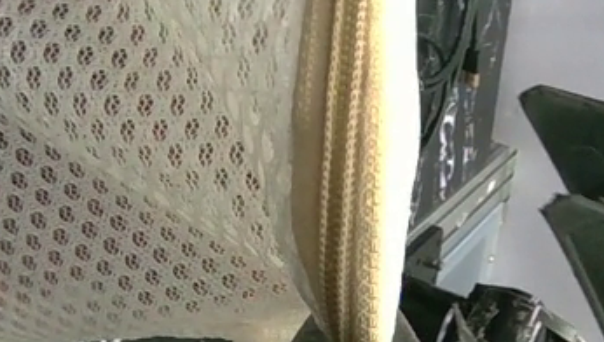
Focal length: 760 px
Q: Is point column 178, row 246 nearer the camera than point column 386, row 313 is?
A: No.
Q: what is distance of point column 18, row 105 to the camera
Answer in cm. Use a full sentence.
A: The photo places point column 18, row 105 at a depth of 16.8 cm.
Q: In terms of distance to the camera, which is greater: point column 393, row 6 or point column 439, row 199? Use a full sentence.
A: Of the pair point column 393, row 6 and point column 439, row 199, the one farther out is point column 439, row 199.
Q: Camera distance of point column 381, row 185? Answer in cm. Use a full sentence.
A: The distance between the lens and point column 381, row 185 is 9.5 cm.
Q: So how far away from us is point column 54, row 145 in this picture? Answer in cm. Use a full sentence.
A: As far as I can tell, point column 54, row 145 is 16.9 cm from the camera.
Q: what is distance between point column 439, row 199 and point column 178, row 246
Answer in cm. Use a full sentence.
A: The Euclidean distance from point column 439, row 199 to point column 178, row 246 measures 52.4 cm.
